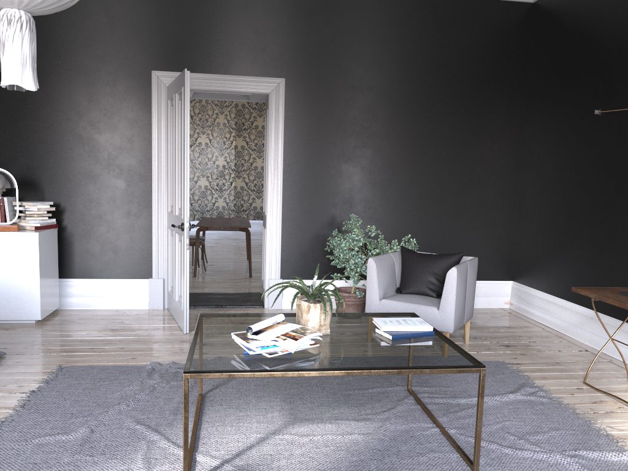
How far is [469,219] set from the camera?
20.9 feet

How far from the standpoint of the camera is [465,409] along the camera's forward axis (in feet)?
11.5

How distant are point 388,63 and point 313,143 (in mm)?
1215

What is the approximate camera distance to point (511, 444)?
10.0 feet

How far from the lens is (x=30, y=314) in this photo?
5167 millimetres

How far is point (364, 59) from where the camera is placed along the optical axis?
5.97m

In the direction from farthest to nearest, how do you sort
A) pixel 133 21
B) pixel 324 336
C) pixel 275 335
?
pixel 133 21 > pixel 324 336 > pixel 275 335

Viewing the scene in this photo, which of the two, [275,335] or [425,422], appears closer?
[275,335]

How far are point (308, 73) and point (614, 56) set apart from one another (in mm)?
2933

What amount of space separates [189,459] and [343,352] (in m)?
0.94

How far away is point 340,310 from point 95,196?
9.32 ft

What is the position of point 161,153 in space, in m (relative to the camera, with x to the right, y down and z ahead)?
(-1.62, -0.99, 5.78)

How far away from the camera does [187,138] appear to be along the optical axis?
482 centimetres

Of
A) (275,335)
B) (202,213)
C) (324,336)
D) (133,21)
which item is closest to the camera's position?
(275,335)

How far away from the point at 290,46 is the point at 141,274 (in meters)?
2.94

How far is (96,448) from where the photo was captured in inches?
113

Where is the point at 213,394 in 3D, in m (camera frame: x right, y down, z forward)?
(-0.67, 0.99, 3.63)

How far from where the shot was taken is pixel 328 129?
6006 mm

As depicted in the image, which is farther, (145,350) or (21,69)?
(145,350)

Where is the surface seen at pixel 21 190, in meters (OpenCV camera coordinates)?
(-3.03, -0.58, 5.63)

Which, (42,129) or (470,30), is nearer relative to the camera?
(42,129)

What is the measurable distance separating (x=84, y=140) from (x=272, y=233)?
7.19 feet

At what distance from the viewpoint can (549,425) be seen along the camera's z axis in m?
3.30
